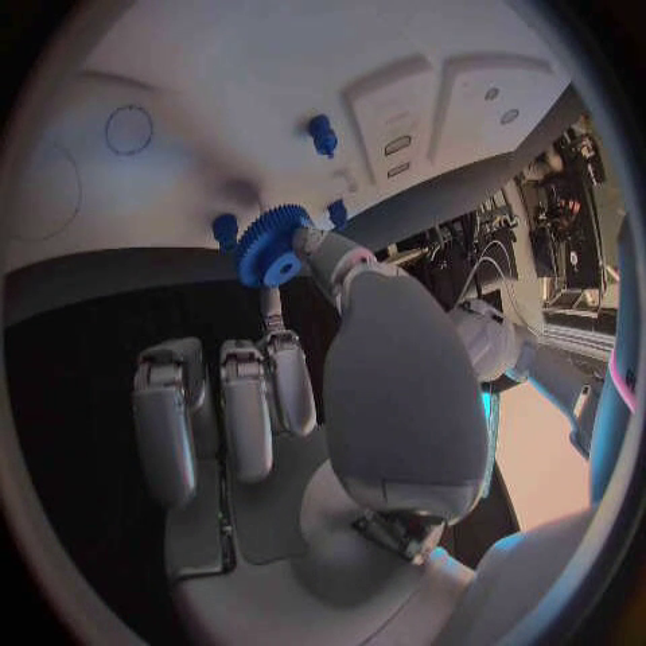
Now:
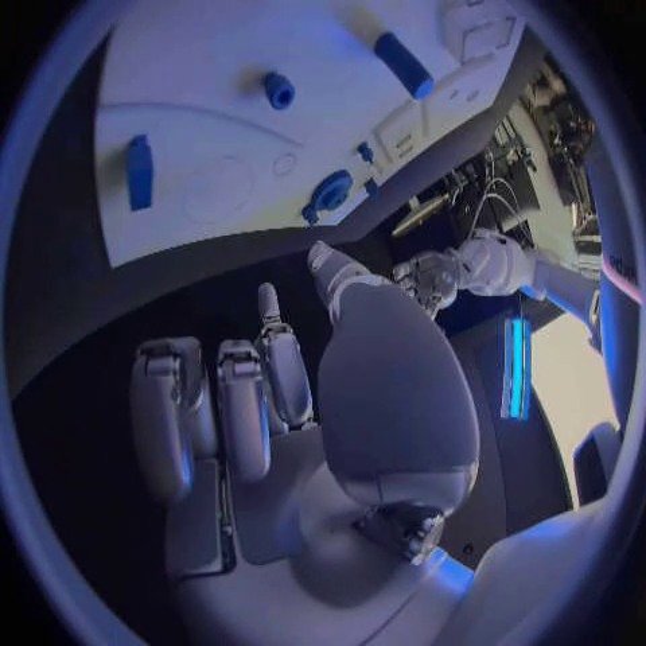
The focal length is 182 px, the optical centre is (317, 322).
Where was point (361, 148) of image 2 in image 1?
[314, 125]
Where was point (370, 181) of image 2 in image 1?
[338, 203]
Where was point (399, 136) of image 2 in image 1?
[391, 130]
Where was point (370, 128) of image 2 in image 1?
[339, 87]
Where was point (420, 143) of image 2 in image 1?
[420, 165]
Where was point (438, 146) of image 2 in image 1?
[439, 182]
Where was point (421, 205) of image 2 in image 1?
[399, 253]
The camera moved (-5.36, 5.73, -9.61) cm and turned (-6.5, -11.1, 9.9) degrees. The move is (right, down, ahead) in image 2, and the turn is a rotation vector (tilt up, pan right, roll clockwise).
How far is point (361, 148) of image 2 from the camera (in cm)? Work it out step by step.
Match in image 1: (314, 125)
Lens distortion: too large to triangulate
Estimated depth ≈ 16.9 cm
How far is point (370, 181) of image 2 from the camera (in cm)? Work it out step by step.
Match in image 1: (338, 203)
Lens distortion: too large to triangulate
Estimated depth ≈ 26.1 cm
